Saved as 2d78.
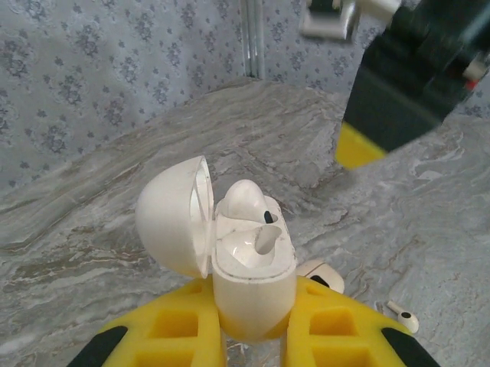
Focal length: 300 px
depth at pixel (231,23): 0.749 m.
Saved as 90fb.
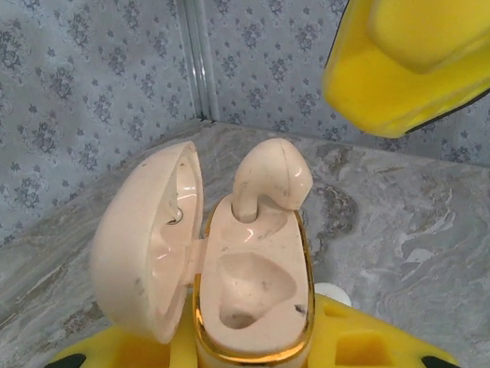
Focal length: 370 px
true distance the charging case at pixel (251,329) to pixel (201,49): 0.795 m.
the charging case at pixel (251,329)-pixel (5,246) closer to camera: The charging case at pixel (251,329).
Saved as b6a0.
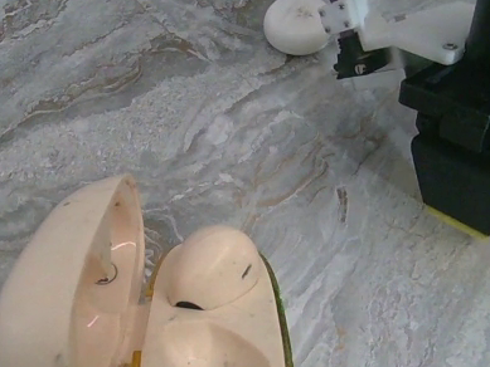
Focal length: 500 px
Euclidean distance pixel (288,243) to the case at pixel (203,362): 0.217 m.
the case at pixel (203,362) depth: 0.069 m.
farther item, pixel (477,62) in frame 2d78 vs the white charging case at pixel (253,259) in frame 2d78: Pixel (477,62) in frame 2d78.
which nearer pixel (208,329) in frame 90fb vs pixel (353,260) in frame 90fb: Pixel (208,329) in frame 90fb.
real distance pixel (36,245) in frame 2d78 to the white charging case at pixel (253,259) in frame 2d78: 0.387 m.
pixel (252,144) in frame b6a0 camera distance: 0.321 m.
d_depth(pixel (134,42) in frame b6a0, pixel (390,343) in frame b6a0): 0.116 m.
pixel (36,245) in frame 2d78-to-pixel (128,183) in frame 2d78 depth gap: 0.087 m.
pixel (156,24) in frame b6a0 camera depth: 0.380 m.
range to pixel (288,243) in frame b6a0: 0.284 m.
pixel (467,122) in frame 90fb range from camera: 0.607 m.
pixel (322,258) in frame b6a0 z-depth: 0.279 m.
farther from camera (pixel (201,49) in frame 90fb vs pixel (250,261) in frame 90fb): Pixel (201,49) in frame 90fb.
